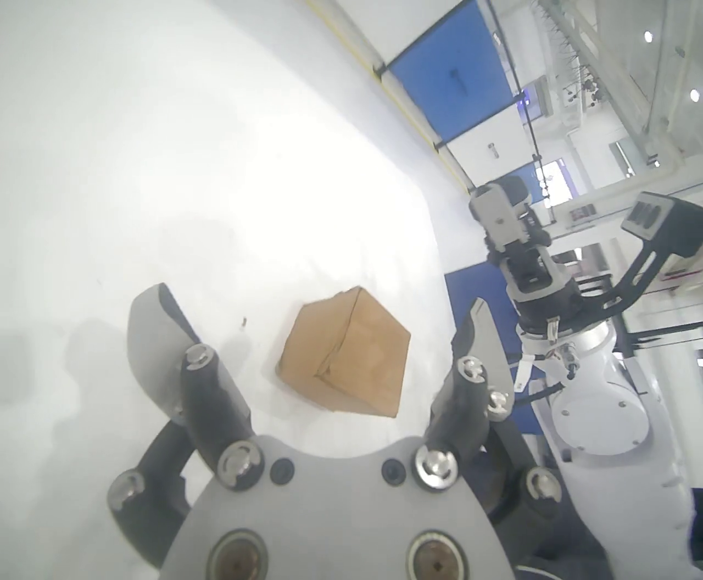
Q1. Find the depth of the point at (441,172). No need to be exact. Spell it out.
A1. Three hundred seventy-three centimetres.

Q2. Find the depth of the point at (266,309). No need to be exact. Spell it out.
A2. Twenty-five centimetres.

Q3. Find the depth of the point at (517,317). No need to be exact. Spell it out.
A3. Fifty-eight centimetres.

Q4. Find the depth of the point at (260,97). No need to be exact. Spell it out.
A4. Thirty-two centimetres.

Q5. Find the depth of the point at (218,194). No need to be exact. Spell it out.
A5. Twenty-four centimetres.

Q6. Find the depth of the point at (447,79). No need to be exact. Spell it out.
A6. Two hundred seventy-six centimetres.

